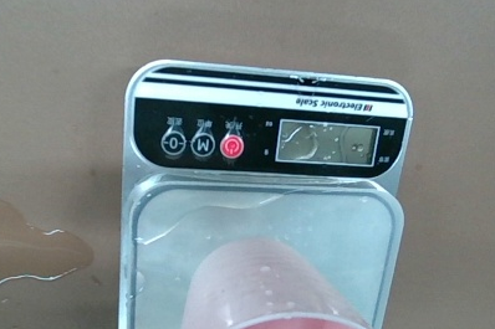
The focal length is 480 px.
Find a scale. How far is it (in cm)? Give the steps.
Pixel: (240, 152)
Edge pixels: (121, 235), (399, 245)
Apparent size = √((399 − 121)² + (245 − 235)²) = 278 px
Real size ≈ 14.8 cm
Distance = focal length × real size / apparent size = 480 × 14.8 / 278 = 25.6 cm
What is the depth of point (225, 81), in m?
0.231
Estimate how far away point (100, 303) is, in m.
0.282
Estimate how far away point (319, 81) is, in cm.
23.7
